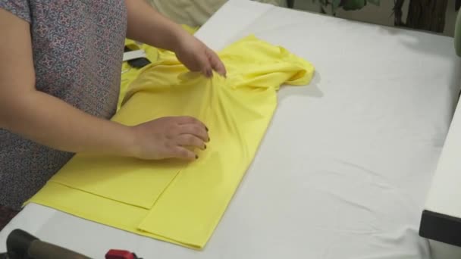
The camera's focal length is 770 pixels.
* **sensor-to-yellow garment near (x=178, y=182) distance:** 1.7 m
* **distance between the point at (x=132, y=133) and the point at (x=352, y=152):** 0.5 m
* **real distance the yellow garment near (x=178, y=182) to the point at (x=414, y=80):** 0.7 m
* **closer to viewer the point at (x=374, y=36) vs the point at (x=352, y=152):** The point at (x=352, y=152)
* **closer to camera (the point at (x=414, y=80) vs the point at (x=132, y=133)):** The point at (x=132, y=133)
